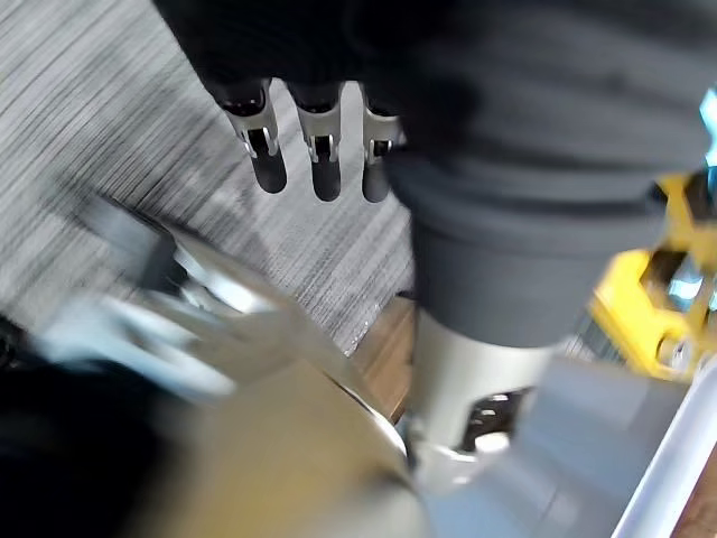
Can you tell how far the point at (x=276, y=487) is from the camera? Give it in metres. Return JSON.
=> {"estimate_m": 0.100}
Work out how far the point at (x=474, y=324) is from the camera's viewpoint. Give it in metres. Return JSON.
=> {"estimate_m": 0.068}
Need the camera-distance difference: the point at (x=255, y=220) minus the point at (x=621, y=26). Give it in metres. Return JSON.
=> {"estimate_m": 0.460}
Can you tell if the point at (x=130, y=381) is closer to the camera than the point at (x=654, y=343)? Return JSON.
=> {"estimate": true}
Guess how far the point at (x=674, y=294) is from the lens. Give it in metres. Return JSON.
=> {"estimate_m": 0.657}
